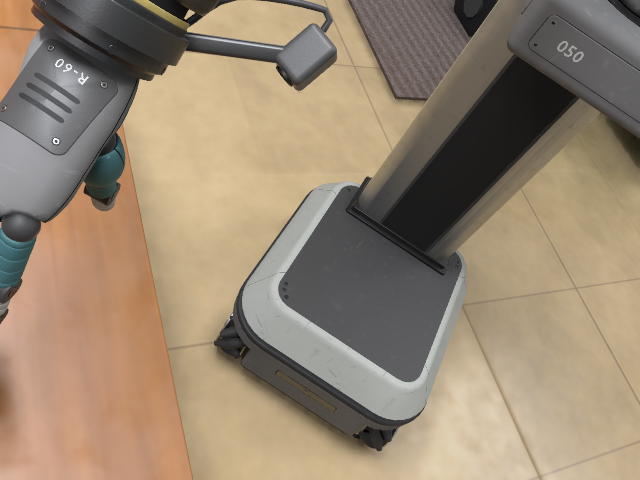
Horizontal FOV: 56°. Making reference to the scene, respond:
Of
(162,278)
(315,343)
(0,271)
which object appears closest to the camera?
(0,271)

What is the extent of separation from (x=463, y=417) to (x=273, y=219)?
0.67m

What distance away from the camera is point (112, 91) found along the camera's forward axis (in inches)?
9.80

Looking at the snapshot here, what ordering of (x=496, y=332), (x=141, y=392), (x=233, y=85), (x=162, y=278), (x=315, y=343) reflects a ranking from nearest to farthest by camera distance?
(x=141, y=392), (x=315, y=343), (x=162, y=278), (x=496, y=332), (x=233, y=85)

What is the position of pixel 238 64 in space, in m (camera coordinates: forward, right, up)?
(1.791, -0.245, 0.527)

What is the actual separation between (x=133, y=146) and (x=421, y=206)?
2.432ft

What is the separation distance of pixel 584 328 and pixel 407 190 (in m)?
0.88

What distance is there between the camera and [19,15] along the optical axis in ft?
1.74

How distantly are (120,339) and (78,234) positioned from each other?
88mm

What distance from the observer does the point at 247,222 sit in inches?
58.50

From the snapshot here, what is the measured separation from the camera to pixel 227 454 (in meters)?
1.17

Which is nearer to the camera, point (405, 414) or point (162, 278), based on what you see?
point (405, 414)

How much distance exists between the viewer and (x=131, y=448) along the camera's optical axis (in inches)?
14.71

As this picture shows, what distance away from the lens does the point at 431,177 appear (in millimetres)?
1147

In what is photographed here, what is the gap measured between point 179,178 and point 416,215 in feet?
2.01

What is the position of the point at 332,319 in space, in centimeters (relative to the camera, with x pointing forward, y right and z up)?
(112.8, 2.4, -15.0)

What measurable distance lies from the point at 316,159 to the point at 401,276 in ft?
1.87

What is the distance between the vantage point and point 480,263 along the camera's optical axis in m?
1.72

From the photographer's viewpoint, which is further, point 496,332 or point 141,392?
point 496,332

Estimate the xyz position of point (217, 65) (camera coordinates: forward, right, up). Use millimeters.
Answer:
(1754, -301, 513)

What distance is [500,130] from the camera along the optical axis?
3.346 feet

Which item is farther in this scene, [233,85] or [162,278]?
[233,85]

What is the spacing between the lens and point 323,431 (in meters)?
1.26
